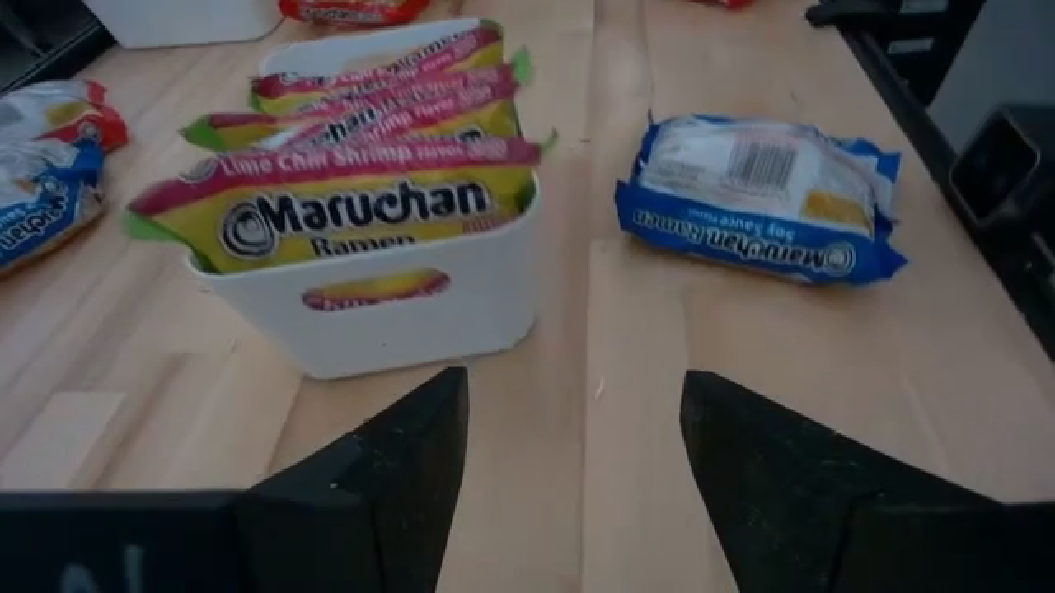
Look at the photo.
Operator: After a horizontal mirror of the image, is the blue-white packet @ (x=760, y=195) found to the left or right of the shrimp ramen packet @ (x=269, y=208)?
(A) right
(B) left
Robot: B
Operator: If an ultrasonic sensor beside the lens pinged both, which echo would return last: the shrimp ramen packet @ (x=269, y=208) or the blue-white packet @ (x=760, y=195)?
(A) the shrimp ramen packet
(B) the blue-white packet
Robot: B
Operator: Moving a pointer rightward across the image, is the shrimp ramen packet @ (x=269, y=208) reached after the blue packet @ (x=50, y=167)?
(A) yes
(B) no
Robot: A
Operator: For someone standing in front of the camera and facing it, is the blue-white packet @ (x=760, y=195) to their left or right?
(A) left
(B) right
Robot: A
